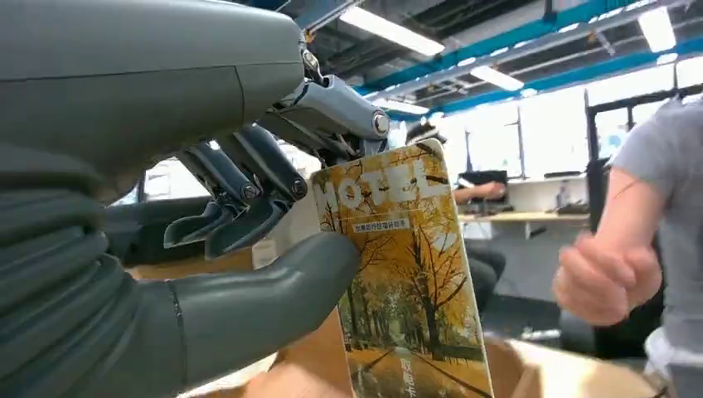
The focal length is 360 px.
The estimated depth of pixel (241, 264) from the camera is 71.8cm.
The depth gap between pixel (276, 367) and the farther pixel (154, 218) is 32.7cm.
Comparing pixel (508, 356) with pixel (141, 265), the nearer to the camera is pixel (508, 356).
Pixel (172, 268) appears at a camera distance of 62.6cm.
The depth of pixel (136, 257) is 61.6cm.
